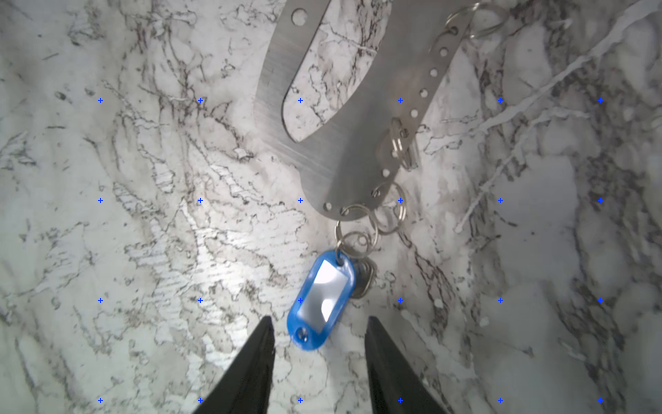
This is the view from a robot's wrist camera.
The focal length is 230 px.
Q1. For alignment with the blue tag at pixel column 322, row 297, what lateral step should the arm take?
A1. Right by 2 millimeters

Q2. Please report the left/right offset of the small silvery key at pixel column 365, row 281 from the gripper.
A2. Right by 24 millimeters

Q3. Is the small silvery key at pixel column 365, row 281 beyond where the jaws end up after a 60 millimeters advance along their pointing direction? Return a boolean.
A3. False

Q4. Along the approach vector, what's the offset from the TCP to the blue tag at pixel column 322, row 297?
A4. About 19 millimeters

